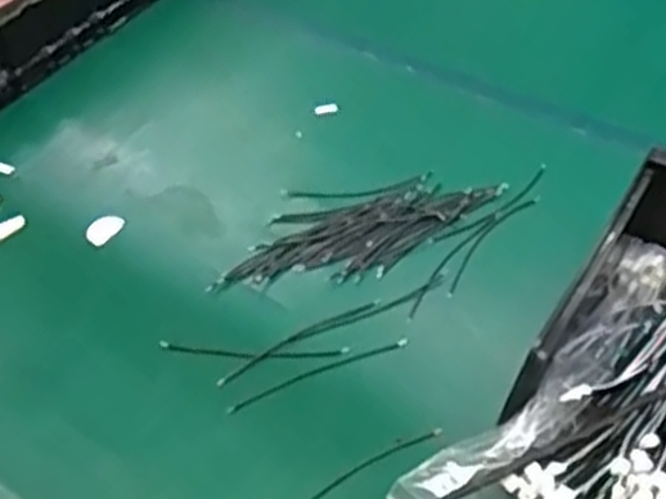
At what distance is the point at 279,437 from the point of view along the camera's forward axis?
44.4 cm

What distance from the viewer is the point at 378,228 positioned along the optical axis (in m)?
0.54

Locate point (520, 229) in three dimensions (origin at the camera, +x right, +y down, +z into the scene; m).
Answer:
(0.108, -0.012, 0.540)

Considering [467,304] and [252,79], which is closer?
[467,304]

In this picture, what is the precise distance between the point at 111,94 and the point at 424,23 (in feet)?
0.80

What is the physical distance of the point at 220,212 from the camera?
21.97 inches

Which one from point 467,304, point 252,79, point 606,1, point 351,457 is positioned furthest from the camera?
point 606,1

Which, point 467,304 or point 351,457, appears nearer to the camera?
point 351,457

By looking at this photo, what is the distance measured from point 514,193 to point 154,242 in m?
0.22

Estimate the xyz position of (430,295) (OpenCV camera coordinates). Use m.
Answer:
(0.053, 0.025, 0.508)

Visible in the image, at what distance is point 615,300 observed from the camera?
45.2cm

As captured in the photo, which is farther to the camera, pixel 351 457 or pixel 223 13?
pixel 223 13

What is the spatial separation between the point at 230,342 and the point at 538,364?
17.2cm

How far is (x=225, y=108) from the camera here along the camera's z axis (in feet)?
2.09

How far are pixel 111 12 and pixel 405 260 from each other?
1.110 ft

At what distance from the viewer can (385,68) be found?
664 millimetres

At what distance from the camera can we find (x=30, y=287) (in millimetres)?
527

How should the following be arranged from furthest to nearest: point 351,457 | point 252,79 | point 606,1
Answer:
point 606,1, point 252,79, point 351,457

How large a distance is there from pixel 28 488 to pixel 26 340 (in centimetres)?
9.6

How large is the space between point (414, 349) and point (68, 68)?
361 millimetres

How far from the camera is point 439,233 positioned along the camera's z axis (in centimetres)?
53.8

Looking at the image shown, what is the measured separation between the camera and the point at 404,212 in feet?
1.80

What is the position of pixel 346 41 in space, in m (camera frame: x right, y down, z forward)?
(0.010, -0.156, 0.687)
